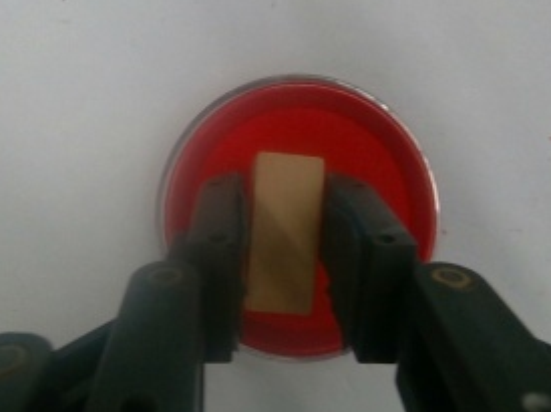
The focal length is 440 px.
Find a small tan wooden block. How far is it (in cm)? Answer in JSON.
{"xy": [284, 230], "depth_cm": 9.3}
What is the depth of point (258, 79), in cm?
13.5
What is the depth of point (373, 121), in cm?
12.3
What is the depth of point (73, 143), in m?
0.130
